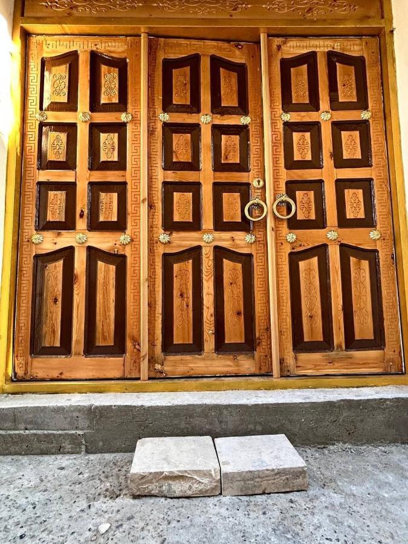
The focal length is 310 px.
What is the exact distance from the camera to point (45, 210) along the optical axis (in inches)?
90.0

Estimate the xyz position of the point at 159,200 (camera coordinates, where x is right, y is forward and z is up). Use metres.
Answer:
(-0.33, 2.33, 0.53)

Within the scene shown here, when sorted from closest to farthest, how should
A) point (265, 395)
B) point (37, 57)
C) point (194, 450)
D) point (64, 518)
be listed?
point (64, 518), point (194, 450), point (265, 395), point (37, 57)

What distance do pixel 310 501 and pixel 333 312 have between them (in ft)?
4.01

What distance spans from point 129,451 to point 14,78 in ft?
8.83

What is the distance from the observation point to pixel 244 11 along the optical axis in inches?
92.4

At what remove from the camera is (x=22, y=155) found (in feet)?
7.52

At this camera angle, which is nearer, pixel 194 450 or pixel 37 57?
pixel 194 450

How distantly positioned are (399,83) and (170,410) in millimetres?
2811

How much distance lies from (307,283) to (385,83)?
1647 mm

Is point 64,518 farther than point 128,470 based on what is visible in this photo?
No

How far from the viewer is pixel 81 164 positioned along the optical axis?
2.31 meters

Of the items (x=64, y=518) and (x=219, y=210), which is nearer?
(x=64, y=518)

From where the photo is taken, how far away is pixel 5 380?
210 centimetres

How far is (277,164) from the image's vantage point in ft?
7.77

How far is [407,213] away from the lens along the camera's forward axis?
2252mm

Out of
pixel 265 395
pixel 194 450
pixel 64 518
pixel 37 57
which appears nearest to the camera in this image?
pixel 64 518

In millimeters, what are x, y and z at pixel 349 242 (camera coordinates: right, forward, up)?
(1077, 2311, 221)

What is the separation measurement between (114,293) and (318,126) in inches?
78.9

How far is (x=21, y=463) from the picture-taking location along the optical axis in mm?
1730

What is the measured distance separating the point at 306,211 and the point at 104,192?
1.52 meters

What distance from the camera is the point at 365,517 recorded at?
4.29 ft

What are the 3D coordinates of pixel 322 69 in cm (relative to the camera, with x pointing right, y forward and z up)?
(92, 243, 158)
